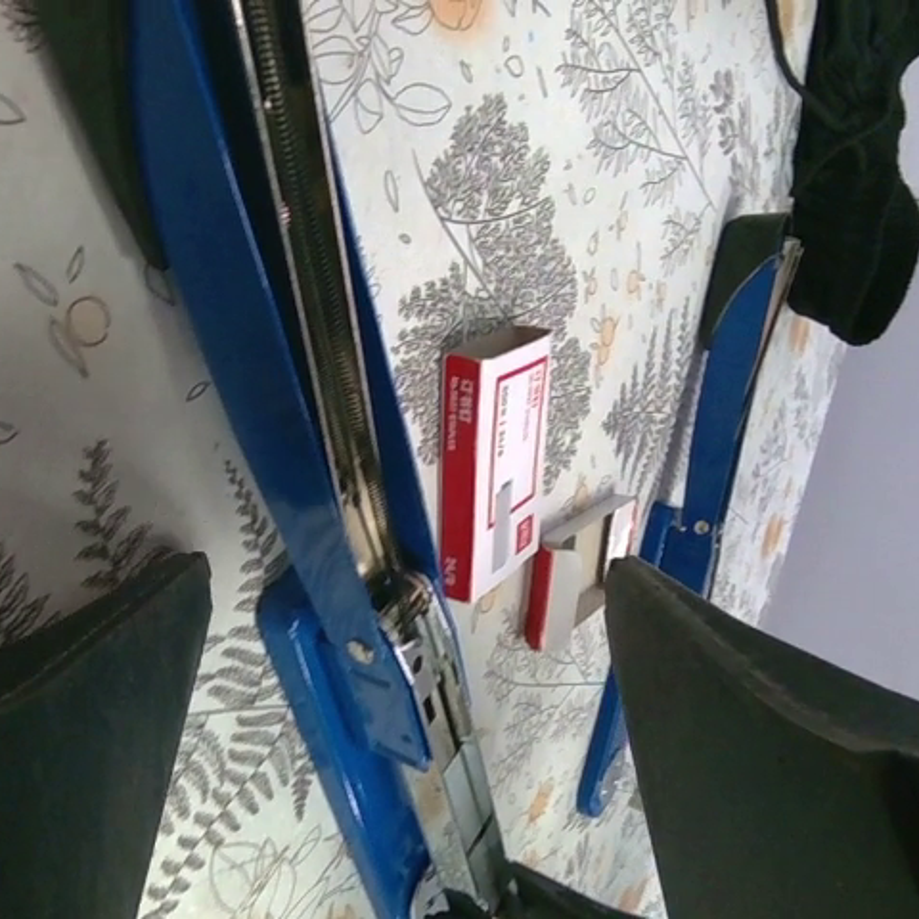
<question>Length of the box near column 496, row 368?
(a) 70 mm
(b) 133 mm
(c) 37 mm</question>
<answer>(a) 70 mm</answer>
